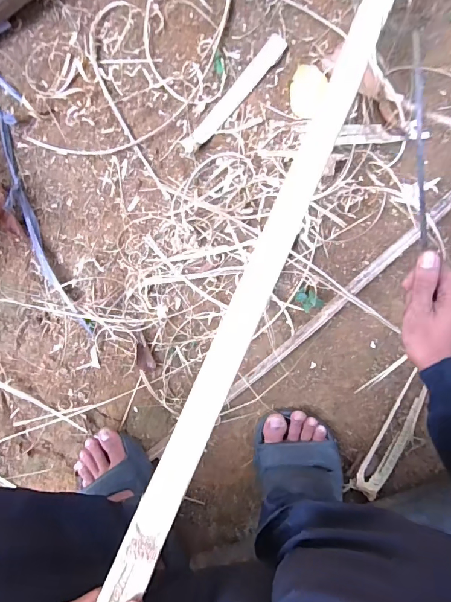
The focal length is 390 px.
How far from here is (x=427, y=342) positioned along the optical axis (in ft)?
1.28

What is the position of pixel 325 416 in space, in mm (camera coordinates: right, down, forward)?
(146, 171, 570)

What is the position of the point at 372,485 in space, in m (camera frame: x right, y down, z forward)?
(0.211, 0.266, 0.552)

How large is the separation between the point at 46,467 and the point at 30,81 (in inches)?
23.53

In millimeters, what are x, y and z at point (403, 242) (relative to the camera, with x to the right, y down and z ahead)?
(226, -73, 513)

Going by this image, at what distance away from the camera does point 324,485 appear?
1.656 feet

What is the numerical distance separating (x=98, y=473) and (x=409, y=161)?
2.081 feet

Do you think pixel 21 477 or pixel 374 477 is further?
pixel 21 477

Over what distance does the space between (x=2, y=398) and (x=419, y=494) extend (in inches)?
25.18

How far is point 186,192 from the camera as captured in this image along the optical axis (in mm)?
551

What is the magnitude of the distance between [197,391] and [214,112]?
1.351 ft

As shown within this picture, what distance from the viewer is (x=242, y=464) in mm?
586

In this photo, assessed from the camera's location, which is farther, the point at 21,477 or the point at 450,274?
the point at 21,477

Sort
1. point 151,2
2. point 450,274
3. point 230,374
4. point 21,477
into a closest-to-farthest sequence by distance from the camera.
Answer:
point 230,374 < point 450,274 < point 151,2 < point 21,477

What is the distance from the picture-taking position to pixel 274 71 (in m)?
0.55

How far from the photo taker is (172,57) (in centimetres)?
56.3

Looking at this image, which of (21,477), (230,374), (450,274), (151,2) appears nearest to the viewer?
(230,374)

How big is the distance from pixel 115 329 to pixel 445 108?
0.55 meters

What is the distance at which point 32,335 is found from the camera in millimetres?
612

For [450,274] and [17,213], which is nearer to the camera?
[450,274]

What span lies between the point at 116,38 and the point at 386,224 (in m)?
0.45

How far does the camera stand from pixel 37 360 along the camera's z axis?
0.61 metres

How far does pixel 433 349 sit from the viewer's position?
388 mm
